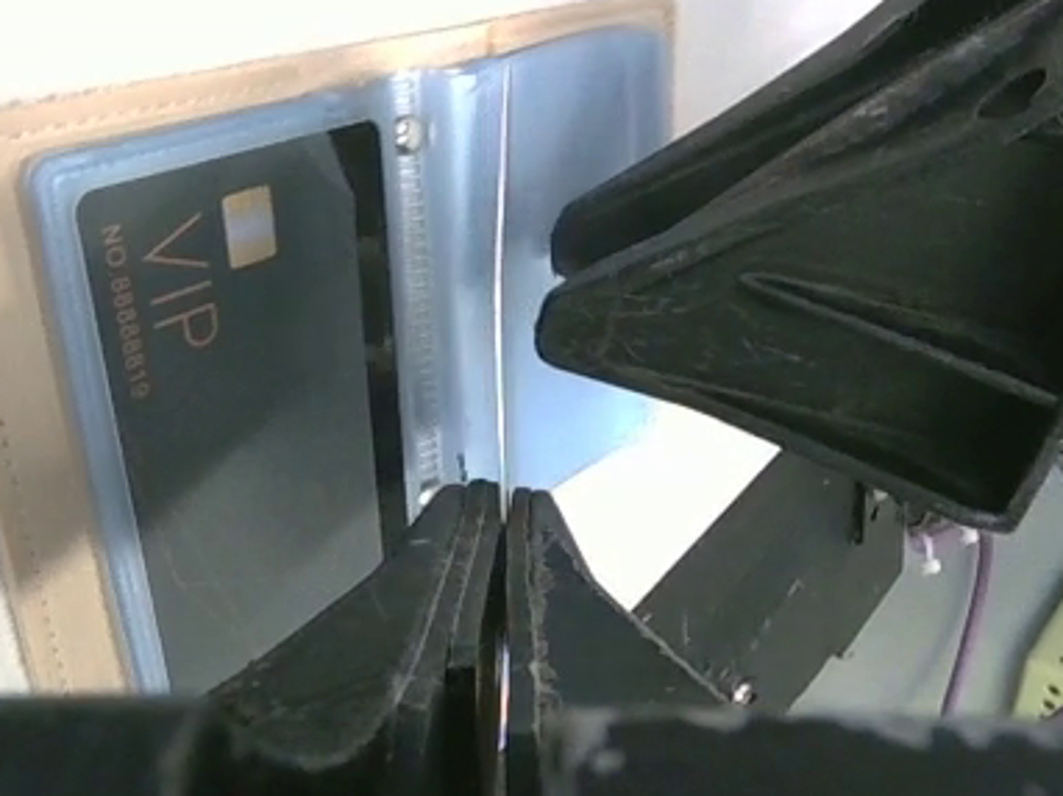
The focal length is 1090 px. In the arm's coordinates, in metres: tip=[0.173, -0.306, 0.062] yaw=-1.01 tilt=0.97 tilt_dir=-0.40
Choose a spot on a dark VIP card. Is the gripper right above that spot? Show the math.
Dark VIP card: at (237, 271)
Where the gripper would land: (299, 407)
Error right in the image ≈ -0.009 m
Error up in the image ≈ 0.025 m
Image right, in the arm's axes = (cos(yaw), sin(yaw)) = (cos(-1.01), sin(-1.01)) = (0.532, -0.847)
Image up, in the arm's axes = (-sin(yaw), cos(yaw)) = (0.847, 0.532)
Move = error right × image right + error up × image up = -0.009 × (0.532, -0.847) + 0.025 × (0.847, 0.532) = (0.016, 0.021) m
New position = tip + move = (0.173, -0.306) + (0.016, 0.021) = (0.189, -0.285) m
Distance to move = √(0.016² + 0.021²) = 0.026 m
Lined up (within 0.02 m)? 0.026 ≥ 0.02, so no
